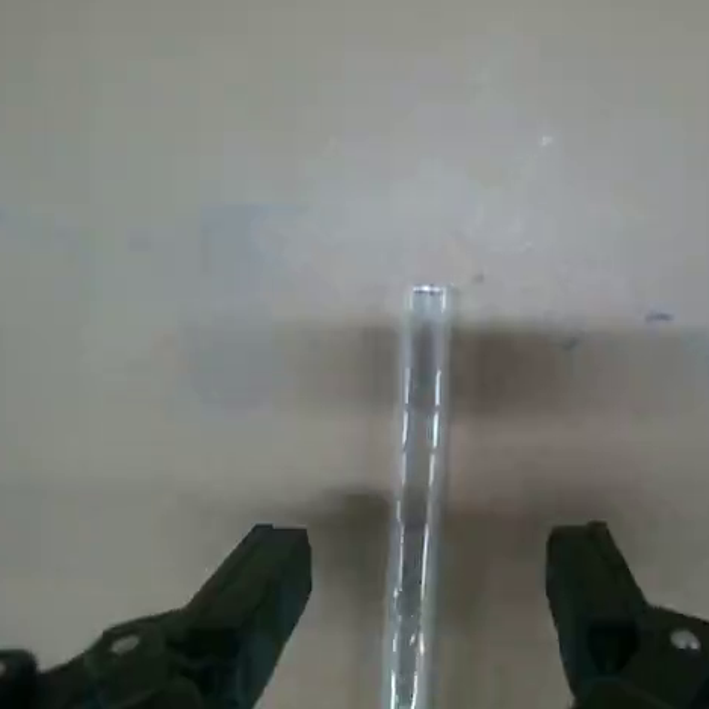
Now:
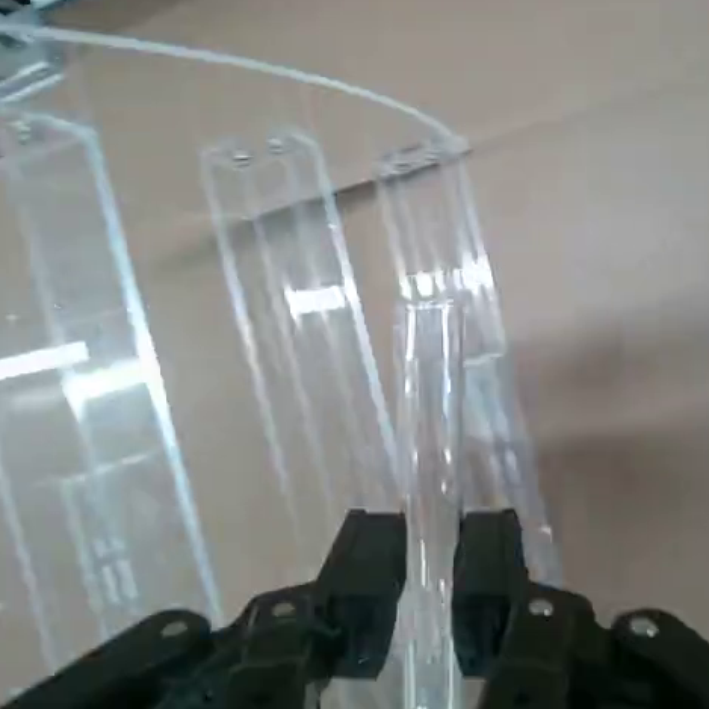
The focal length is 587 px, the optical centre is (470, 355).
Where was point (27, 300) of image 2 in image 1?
out of view
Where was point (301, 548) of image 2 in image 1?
out of view
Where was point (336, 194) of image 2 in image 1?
out of view
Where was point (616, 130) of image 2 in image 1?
out of view
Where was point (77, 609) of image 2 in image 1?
out of view
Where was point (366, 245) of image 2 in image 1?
out of view
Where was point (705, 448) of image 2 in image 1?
out of view
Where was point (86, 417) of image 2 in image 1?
out of view
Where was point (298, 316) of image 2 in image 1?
out of view
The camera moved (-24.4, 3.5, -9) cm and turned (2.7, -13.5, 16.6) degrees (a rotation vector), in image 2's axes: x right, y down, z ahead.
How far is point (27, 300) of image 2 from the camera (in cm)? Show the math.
Same point in image 1: out of view, so can't triangulate
Depth by eye ≈ 42.6 cm
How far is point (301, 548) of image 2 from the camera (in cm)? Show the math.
Same point in image 1: out of view, so can't triangulate
Depth by eye ≈ 39.1 cm
